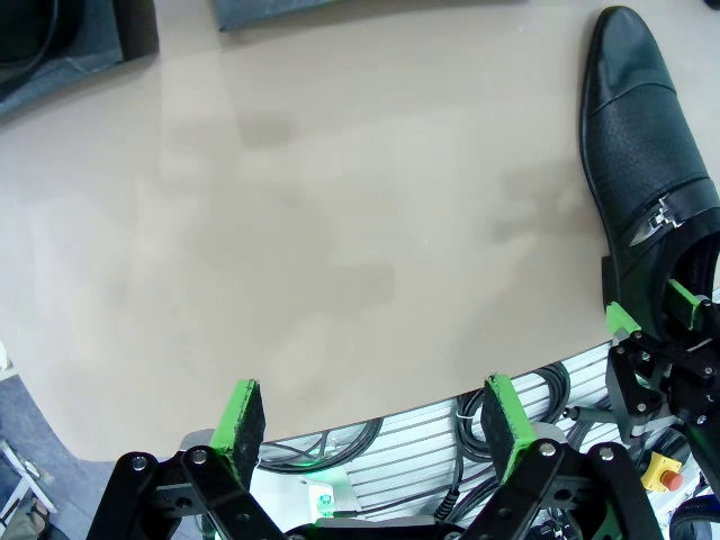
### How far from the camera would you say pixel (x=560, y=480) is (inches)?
Maybe 3.4 in.

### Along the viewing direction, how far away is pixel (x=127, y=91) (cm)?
Estimated at 22.2 cm.

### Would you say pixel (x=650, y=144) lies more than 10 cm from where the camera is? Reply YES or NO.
YES

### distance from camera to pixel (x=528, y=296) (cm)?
Maybe 30.6 cm.

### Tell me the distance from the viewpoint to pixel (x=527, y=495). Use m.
Maybe 0.076 m.

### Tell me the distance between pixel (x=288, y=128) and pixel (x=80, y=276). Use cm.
My estimate is 19.3 cm.

